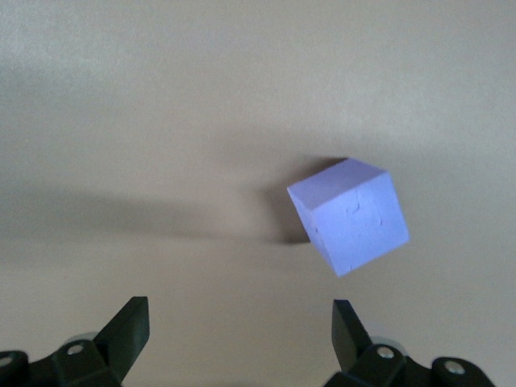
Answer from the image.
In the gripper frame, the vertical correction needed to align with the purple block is 5.2 centimeters up.
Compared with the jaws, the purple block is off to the right.
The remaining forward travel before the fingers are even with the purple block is 5.3 centimeters.
